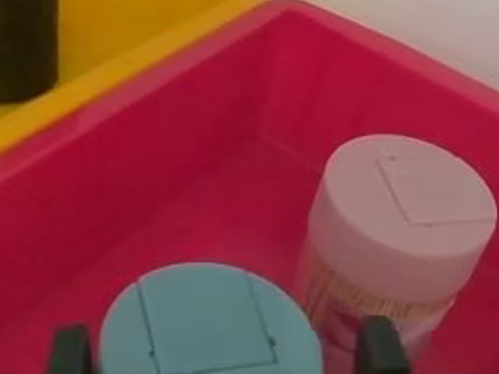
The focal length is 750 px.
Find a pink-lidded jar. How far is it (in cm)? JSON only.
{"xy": [401, 233], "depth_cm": 19.8}
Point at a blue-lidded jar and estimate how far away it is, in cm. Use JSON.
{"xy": [206, 371], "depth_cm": 15.4}
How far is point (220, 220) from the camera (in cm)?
30.1
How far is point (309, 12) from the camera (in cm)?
30.2
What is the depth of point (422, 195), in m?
0.208
